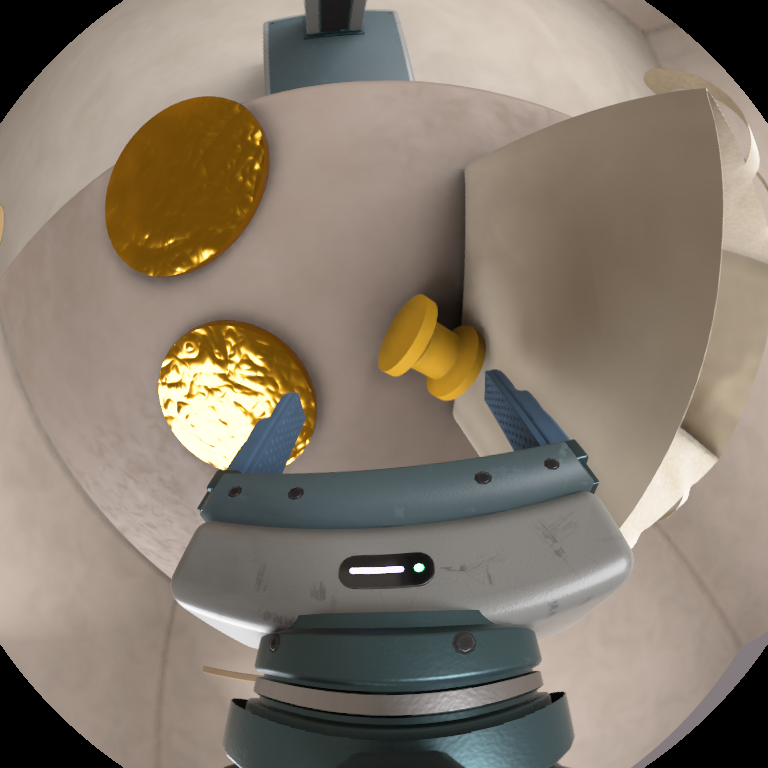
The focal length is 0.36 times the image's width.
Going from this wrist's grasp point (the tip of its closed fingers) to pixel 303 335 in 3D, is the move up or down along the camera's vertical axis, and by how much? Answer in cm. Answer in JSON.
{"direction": "up", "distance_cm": 5.1}

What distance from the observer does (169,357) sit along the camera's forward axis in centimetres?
21.5

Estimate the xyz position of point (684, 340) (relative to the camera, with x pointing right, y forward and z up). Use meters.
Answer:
(0.105, 0.056, 0.015)

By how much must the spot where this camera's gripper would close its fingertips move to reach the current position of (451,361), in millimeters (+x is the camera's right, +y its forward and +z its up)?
(49, 54, 25)

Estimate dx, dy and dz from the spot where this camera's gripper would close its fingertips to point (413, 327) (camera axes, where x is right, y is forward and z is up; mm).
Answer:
(17, 38, 49)

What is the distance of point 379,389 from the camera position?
0.283 metres

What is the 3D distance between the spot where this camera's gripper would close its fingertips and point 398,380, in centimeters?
11.9

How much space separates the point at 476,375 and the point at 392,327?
8.5 cm

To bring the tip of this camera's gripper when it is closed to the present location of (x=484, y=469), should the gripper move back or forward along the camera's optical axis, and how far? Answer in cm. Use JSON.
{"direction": "back", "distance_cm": 9.4}

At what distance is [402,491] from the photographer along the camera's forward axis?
0.067 meters

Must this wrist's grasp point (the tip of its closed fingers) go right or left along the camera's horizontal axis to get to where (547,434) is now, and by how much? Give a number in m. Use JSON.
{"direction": "right", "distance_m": 0.058}

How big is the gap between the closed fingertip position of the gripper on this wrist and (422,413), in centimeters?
14.9

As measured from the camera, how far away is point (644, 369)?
0.078 m

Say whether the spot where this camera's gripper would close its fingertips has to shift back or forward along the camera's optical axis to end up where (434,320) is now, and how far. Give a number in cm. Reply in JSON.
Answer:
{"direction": "forward", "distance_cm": 3.1}

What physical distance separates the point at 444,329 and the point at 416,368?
3.9 cm

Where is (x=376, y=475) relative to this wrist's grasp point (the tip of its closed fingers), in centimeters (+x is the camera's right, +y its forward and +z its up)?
(-0.7, -9.0, -1.8)

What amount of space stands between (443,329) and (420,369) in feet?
0.123

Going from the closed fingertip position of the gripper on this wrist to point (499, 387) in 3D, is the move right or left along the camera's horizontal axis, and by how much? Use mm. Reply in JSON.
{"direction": "right", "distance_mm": 54}

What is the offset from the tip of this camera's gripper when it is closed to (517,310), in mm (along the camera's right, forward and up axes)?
(85, 5, 57)

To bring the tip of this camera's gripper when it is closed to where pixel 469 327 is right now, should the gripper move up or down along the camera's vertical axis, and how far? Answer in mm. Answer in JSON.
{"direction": "up", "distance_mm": 56}
